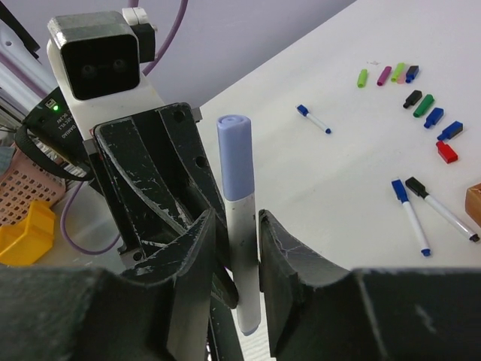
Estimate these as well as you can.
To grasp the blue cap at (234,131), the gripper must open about 12 mm.
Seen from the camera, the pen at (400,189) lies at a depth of 384 mm.
